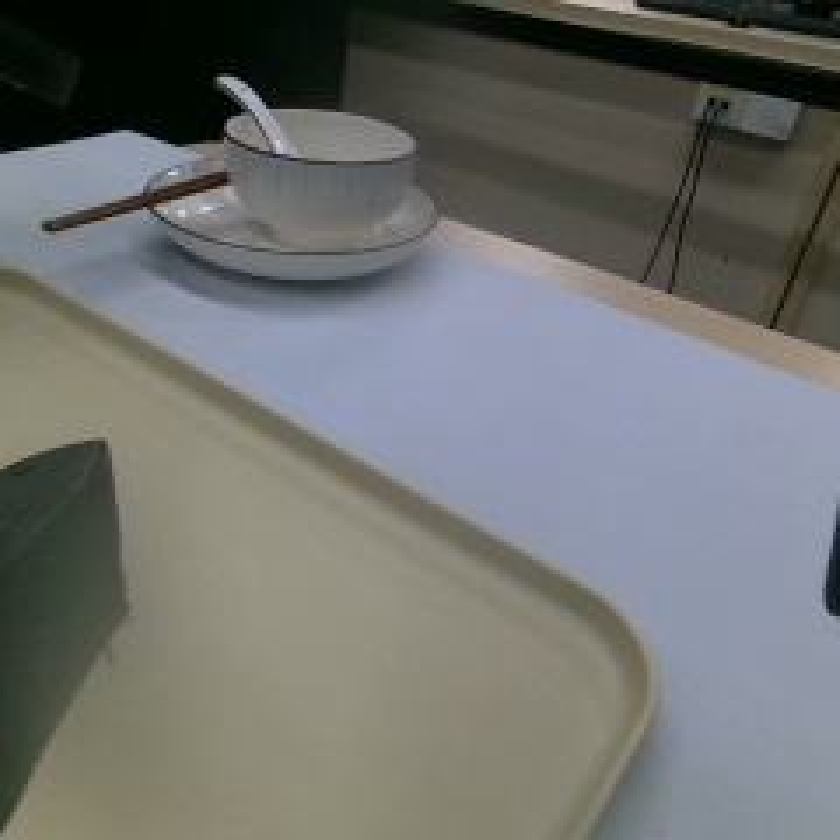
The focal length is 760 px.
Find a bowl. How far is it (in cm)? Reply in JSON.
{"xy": [327, 194], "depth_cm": 41.8}
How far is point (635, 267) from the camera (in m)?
1.61
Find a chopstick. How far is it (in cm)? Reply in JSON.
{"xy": [75, 218], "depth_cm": 44.2}
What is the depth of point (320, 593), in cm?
24.7
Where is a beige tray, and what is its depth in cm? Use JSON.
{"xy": [365, 680], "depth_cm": 22.2}
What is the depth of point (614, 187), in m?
1.57
